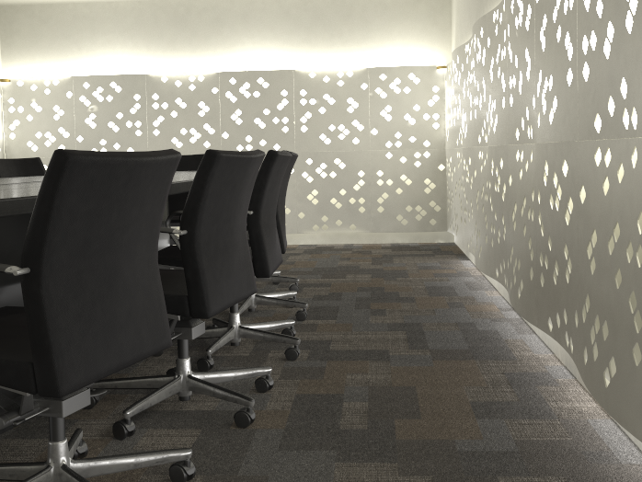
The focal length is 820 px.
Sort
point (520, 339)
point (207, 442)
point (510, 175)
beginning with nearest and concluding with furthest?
1. point (207, 442)
2. point (520, 339)
3. point (510, 175)

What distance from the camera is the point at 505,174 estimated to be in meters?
3.49

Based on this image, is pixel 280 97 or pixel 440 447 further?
pixel 280 97

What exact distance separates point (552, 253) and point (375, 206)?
3.86 metres

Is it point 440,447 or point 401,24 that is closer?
point 440,447

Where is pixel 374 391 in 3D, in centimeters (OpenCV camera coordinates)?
(17, 46, 255)

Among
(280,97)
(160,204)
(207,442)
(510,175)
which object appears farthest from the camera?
(280,97)

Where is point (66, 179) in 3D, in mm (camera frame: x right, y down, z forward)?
(-450, -108, 1437)

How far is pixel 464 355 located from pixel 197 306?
119cm

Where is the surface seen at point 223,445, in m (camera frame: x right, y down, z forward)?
(-0.25, 0.52, 2.11)

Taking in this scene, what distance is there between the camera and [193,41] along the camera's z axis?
6.57 meters

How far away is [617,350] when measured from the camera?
1.91 m

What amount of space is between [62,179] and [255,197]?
1.41 metres

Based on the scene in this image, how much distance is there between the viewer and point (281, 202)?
360 centimetres

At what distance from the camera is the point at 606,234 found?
2023 mm

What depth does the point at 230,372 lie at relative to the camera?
2.49 metres

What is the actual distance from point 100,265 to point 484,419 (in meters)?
1.19

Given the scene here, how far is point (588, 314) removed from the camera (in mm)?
2177

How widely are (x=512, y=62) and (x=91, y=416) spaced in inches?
81.9

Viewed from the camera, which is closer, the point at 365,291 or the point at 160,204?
the point at 160,204

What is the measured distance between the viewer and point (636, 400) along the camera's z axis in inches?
70.4

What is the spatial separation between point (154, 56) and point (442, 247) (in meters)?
2.80

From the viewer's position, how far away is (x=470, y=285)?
4.48m
